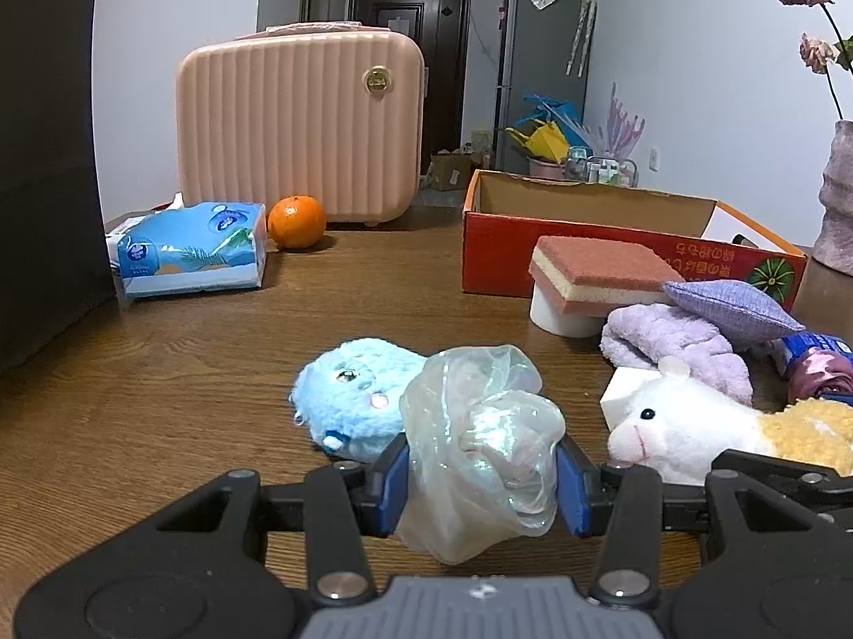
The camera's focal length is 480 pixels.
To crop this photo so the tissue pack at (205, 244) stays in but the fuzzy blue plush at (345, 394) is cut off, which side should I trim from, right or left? Right
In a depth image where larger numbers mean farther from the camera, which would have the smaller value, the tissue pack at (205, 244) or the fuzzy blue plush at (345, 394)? The fuzzy blue plush
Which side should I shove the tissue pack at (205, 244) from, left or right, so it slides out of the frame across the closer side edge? Right
